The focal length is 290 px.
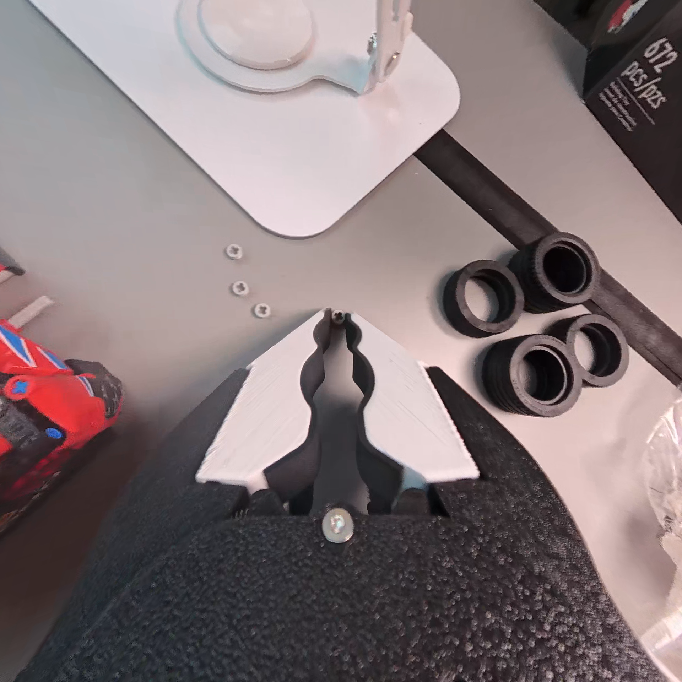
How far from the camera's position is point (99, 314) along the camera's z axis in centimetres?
13.7

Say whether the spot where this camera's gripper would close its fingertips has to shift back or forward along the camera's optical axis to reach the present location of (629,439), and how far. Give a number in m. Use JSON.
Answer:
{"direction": "forward", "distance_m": 0.019}

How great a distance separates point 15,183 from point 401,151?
202 mm

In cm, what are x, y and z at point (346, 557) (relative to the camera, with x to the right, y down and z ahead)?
(0.1, 3.6, 4.8)

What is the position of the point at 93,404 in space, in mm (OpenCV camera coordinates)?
(-92, 24, 107)

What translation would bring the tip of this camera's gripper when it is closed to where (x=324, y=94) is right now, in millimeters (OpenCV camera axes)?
(-10, -133, 18)

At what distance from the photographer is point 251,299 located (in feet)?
0.49

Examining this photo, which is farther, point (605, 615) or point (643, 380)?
point (643, 380)

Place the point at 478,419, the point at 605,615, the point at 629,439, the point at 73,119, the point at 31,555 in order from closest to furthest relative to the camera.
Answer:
the point at 605,615 < the point at 478,419 < the point at 31,555 < the point at 73,119 < the point at 629,439

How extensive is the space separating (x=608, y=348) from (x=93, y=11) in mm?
347

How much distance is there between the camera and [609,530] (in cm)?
16.0

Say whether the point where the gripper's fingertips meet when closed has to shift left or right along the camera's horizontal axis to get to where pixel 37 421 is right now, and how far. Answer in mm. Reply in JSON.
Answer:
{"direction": "left", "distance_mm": 93}

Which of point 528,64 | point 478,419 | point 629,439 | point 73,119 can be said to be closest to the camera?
point 478,419

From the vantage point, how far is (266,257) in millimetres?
154

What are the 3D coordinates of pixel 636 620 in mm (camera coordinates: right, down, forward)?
(159, 150, 154)

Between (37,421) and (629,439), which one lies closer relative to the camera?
(37,421)

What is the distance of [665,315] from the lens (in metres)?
0.19

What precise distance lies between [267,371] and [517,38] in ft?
0.98

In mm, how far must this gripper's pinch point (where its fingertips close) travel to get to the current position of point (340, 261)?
31

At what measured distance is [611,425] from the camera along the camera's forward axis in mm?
171

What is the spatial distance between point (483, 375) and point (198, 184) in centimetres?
18.8

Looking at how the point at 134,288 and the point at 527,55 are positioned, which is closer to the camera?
the point at 134,288

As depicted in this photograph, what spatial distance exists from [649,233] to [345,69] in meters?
0.23

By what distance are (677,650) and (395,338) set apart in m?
0.18

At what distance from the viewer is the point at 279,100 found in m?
0.17

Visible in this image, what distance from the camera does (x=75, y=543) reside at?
122 millimetres

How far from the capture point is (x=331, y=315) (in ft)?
0.50
